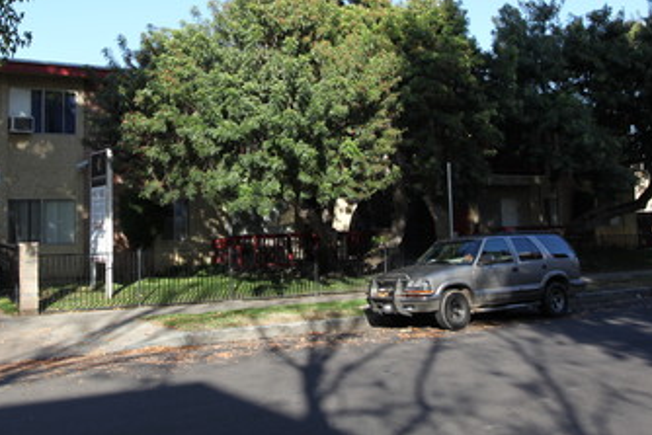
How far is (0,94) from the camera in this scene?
20.7m

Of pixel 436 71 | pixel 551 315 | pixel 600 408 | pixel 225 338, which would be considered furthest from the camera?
pixel 436 71

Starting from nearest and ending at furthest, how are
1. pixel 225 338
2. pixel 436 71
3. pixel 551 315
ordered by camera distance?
1. pixel 225 338
2. pixel 551 315
3. pixel 436 71

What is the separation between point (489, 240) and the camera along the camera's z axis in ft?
49.2

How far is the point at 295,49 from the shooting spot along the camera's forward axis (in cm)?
1718

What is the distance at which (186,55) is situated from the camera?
58.4ft

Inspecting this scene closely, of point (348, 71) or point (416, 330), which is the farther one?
point (348, 71)

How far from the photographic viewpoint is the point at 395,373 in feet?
32.1

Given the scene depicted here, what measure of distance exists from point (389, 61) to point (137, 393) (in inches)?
418

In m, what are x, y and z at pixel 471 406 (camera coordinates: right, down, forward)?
(1.42, 1.86, 8.05)

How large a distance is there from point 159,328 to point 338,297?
222 inches

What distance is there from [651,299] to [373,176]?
7431 millimetres

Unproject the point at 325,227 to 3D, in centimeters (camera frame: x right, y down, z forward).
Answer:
(-5, 24, 2081)

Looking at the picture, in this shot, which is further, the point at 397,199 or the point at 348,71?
the point at 397,199

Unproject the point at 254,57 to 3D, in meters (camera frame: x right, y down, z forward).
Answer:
(-1.54, -3.47, 16.54)

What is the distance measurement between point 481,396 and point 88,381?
4720 mm

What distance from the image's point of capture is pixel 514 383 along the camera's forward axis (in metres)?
9.19

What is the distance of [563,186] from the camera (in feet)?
114

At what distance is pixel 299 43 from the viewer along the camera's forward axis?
17768 millimetres

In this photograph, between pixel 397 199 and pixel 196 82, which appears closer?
pixel 196 82

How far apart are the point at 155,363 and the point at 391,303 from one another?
4.77 m

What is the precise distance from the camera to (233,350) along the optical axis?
39.9 feet

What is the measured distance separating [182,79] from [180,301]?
507 cm
